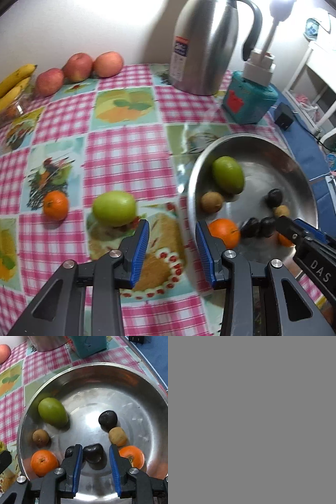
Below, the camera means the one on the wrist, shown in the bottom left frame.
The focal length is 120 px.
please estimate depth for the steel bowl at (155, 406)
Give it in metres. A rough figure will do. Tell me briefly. The camera is separated from the steel bowl at (155, 406) by 0.16 metres.
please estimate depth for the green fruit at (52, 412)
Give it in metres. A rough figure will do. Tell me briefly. The camera is separated from the green fruit at (52, 412) by 0.18 metres.
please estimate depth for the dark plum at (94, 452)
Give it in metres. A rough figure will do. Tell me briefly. The camera is separated from the dark plum at (94, 452) by 0.15 metres.
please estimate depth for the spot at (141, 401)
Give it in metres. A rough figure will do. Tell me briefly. The camera is separated from the spot at (141, 401) by 0.18 metres.
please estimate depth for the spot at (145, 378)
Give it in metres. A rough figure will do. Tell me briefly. The camera is separated from the spot at (145, 378) by 0.16 metres.
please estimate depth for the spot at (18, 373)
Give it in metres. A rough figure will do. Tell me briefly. The camera is separated from the spot at (18, 373) by 0.28 metres.
